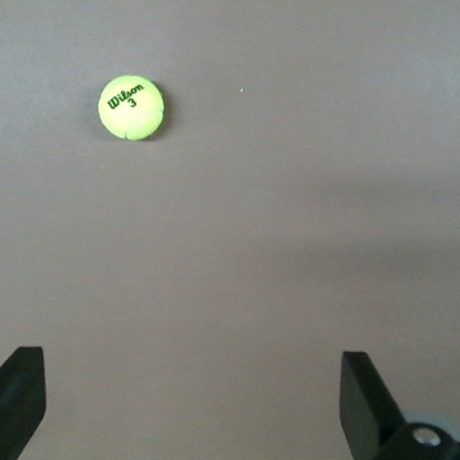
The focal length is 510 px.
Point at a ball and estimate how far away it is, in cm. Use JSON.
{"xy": [130, 105], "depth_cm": 51.4}
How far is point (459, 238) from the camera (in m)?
0.601
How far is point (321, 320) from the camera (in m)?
0.612
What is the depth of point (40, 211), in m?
0.591
